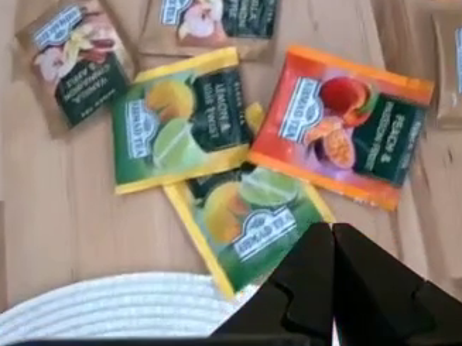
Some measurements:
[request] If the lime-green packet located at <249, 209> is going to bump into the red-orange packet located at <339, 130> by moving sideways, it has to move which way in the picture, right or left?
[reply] right
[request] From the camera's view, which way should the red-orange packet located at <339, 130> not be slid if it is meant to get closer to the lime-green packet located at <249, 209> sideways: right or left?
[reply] right
